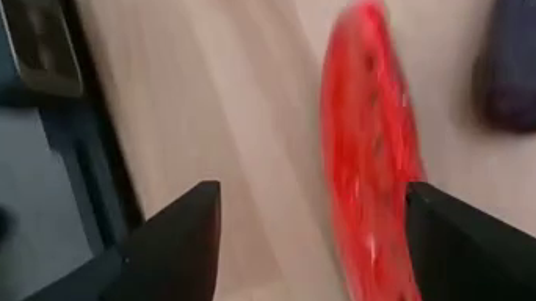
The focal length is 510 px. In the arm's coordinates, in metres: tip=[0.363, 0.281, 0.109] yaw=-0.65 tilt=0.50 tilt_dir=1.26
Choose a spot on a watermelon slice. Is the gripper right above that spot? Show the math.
Watermelon slice: at (370, 184)
Where the gripper would land: (337, 187)
Offset right in the picture: about 0.012 m
Offset up in the picture: about 0.001 m
Picture right, in the arm's axes = (cos(yaw), sin(yaw)) = (cos(-0.65), sin(-0.65)) = (0.796, -0.605)
Picture up, in the arm's axes = (-sin(yaw), cos(yaw)) = (0.605, 0.796)
Move = offset right * picture right + offset up * picture up = 0.012 * (0.796, -0.605) + 0.001 * (0.605, 0.796) = (0.010, -0.006) m
Target = tip + move = (0.363, 0.281) + (0.010, -0.006) = (0.373, 0.275) m
Length of the move = sqrt(0.010^2 + (-0.006)^2) = 0.012 m
Lined up (within 0.02 m)? 0.012 < 0.02, so yes
